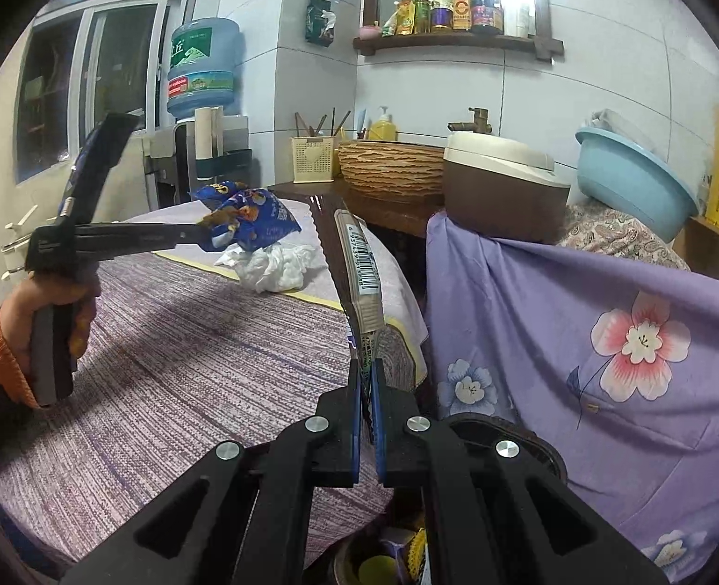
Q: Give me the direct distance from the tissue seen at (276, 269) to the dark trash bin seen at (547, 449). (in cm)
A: 41.7 centimetres.
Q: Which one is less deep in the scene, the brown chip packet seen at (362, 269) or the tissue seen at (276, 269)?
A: The brown chip packet.
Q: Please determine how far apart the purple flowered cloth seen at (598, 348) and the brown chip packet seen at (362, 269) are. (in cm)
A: 40.3 centimetres.
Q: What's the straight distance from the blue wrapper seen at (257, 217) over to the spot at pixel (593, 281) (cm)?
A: 45.1 centimetres.
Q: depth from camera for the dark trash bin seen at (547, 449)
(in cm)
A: 28.6 centimetres.
